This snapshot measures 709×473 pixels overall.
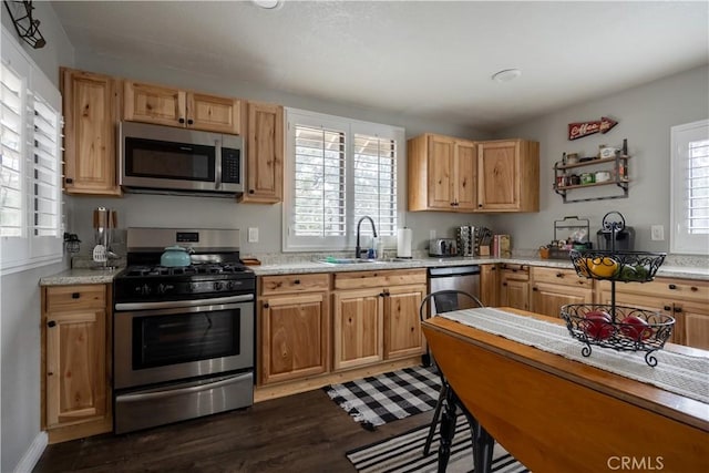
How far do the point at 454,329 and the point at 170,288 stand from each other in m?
1.71

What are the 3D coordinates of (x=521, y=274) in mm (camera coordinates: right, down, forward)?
(1634, 369, 3428)

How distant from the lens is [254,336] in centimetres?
245

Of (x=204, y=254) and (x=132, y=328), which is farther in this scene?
(x=204, y=254)

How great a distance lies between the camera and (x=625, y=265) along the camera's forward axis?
3.54ft

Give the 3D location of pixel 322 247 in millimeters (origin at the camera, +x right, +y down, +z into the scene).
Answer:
(-306, 107, 3389)

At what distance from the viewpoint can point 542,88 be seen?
125 inches

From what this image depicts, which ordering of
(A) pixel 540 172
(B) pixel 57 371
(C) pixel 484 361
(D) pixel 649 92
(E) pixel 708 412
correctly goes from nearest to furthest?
(E) pixel 708 412 → (C) pixel 484 361 → (B) pixel 57 371 → (D) pixel 649 92 → (A) pixel 540 172

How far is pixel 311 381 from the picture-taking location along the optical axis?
273cm

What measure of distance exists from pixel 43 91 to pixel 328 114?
2.13 meters

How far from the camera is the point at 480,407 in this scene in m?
1.24

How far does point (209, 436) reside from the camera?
2061mm

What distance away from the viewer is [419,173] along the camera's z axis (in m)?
3.72

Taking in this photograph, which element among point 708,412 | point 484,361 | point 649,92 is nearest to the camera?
point 708,412

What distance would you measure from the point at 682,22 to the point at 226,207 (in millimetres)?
3407

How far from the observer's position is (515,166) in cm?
384

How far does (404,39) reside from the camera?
239 cm

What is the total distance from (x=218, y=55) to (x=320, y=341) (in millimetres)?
2292

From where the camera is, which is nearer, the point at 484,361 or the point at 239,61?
the point at 484,361

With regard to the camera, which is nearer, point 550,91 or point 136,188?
point 136,188

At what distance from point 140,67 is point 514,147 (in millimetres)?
3627

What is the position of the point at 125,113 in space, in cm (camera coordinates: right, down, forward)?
(-155, -83, 236)

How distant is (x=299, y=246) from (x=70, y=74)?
2013 millimetres
